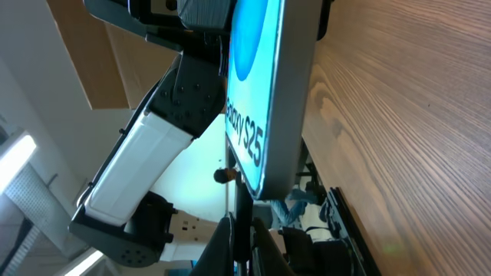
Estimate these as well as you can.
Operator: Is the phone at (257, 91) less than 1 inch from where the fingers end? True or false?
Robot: False.
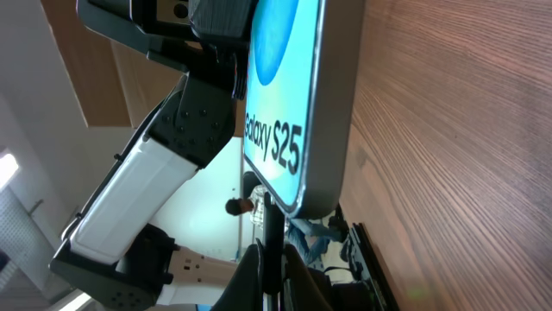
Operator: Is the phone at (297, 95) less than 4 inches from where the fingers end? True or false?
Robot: True.
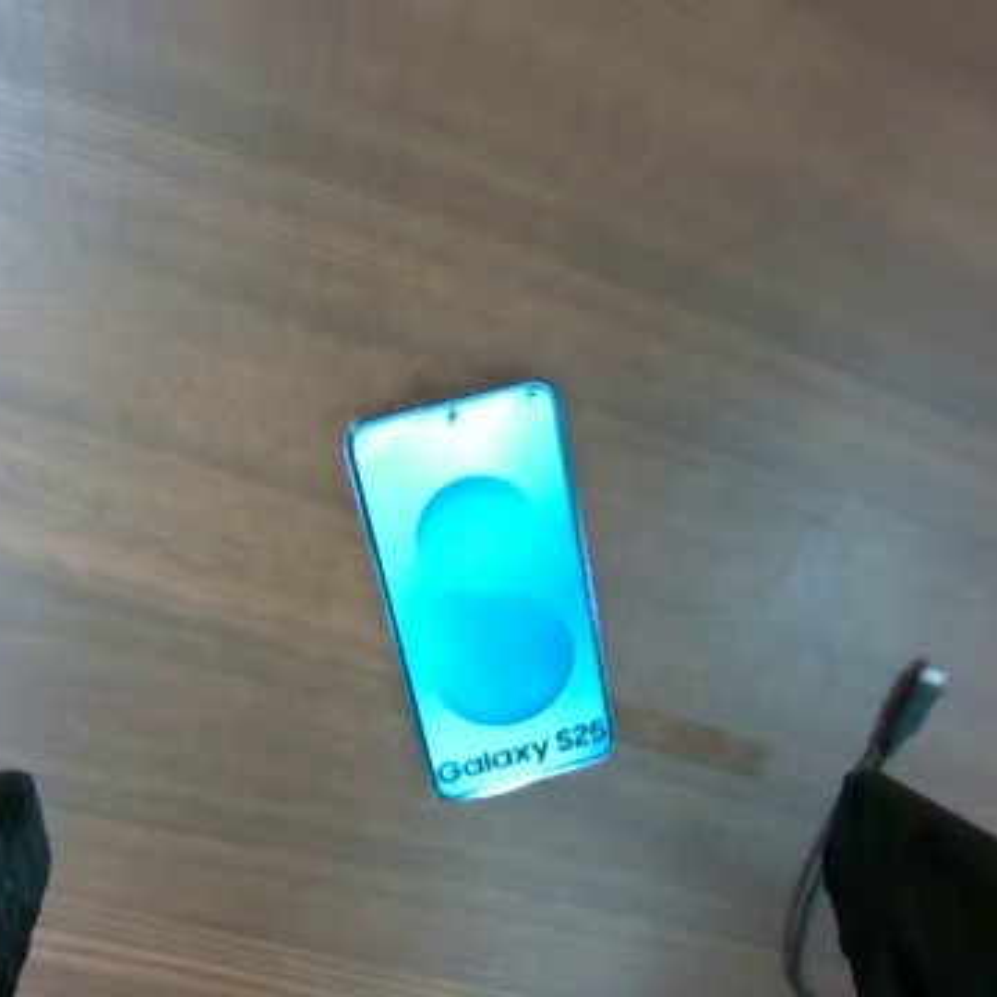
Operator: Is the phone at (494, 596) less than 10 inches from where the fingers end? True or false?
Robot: True.
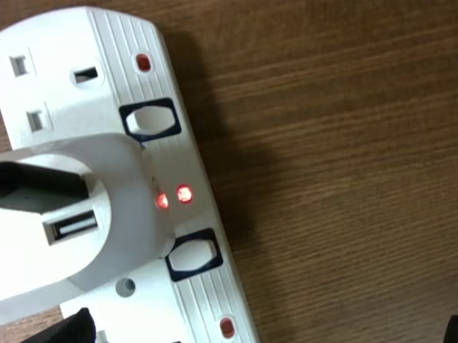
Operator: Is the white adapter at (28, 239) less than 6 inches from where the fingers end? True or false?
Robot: True.
